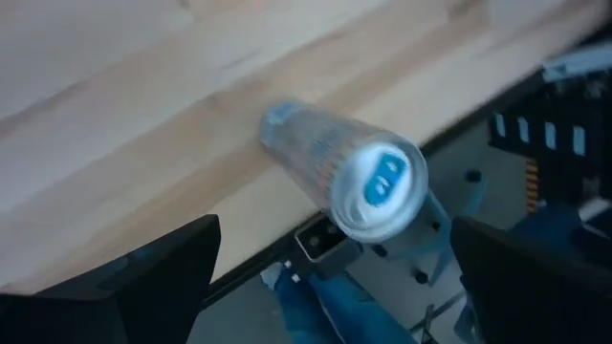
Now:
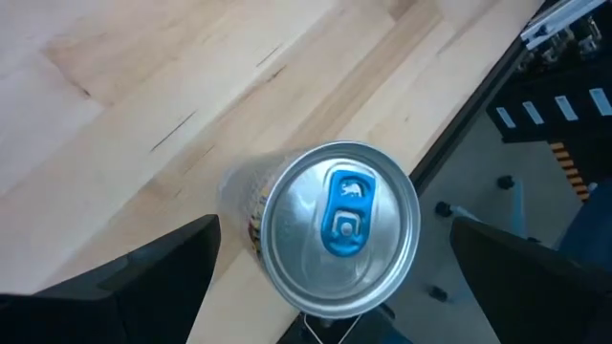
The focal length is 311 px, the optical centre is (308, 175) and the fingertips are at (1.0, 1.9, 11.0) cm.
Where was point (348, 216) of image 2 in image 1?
[383, 182]
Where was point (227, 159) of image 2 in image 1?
[273, 96]
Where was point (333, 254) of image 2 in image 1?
[366, 202]
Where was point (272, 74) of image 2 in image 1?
[332, 36]
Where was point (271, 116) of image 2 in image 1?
[319, 71]
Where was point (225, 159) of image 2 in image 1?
[272, 96]
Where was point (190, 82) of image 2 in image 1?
[265, 22]
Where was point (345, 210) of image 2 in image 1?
[379, 180]
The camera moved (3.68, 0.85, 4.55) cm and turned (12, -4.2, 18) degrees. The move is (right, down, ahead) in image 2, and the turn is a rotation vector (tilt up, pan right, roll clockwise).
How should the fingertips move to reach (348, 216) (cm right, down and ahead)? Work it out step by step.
Match in image 1: (383, 182)
Lens distortion: small
With the camera's turn undone = (383, 182) rotated by (-12, 4.2, -18) degrees = (418, 220)
Disparity in x = 418 - 348 = 70 px
Pixels from centre = 418 - 308 = 110 px
Depth = (focal length * move right - pixels from centre * move ahead) / disparity = (311 * 3.68 - 110 * 4.55) / 70 = (1144.48 - 500.5) / 70 = 643.98 / 70 = 9.2 cm
Right of the camera = (x - centre x) * depth / focal length = (348 - 308) * 9.2 / 311 = 1.2 cm
Down from the camera = (y - centre y) * depth / focal length = (216 - 175) * 9.2 / 311 = 1.2 cm
From the fingertips = (right, down, depth) - fingertips = (1.2, 1.2, 9.2) - (1.0, 1.9, 11.0) = (0.2, -0.7, -1.8) cm
If I closed now, would that point be between the fingertips? maybe
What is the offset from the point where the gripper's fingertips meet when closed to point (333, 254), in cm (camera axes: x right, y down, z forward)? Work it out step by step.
Match in image 1: (366, 202)
Lens distortion: small
With the camera's turn undone = (366, 202) rotated by (-12, 4.2, -18) degrees = (408, 245)
Disparity in x = 408 - 333 = 75 px
Pixels from centre = 408 - 308 = 100 px
Depth = (focal length * move right - pixels from centre * move ahead) / disparity = (311 * 3.68 - 100 * 4.55) / 75 = (1144.48 - 455) / 75 = 689.48 / 75 = 9.2 cm
Right of the camera = (x - centre x) * depth / focal length = (333 - 308) * 9.2 / 311 = 0.7 cm
Down from the camera = (y - centre y) * depth / focal length = (254 - 175) * 9.2 / 311 = 2.3 cm
From the fingertips = (right, down, depth) - fingertips = (0.7, 2.3, 9.2) - (1.0, 1.9, 11.0) = (-0.3, 0.4, -1.8) cm
If I closed now, would that point be between the fingertips? yes
